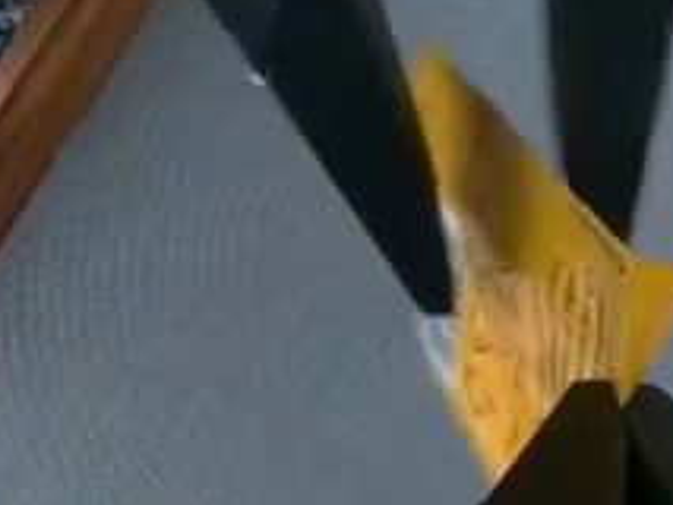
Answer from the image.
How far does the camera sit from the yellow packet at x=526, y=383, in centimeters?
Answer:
12.5
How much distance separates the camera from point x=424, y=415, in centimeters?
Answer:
35.1
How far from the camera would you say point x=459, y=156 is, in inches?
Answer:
5.3
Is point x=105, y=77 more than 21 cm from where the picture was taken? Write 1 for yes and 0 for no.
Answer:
1
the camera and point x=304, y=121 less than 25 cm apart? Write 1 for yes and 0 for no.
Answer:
1
